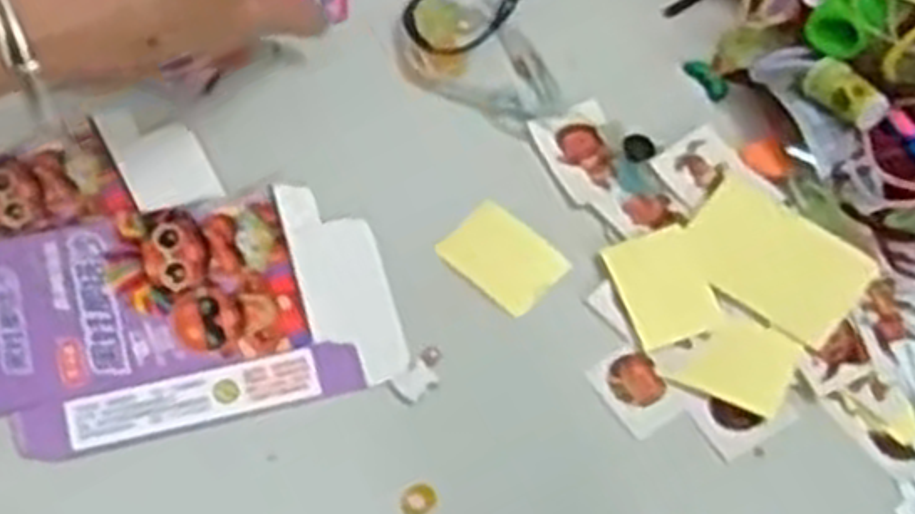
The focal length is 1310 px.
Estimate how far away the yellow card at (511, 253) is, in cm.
46.4
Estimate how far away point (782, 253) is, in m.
0.447
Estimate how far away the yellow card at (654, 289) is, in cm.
45.5
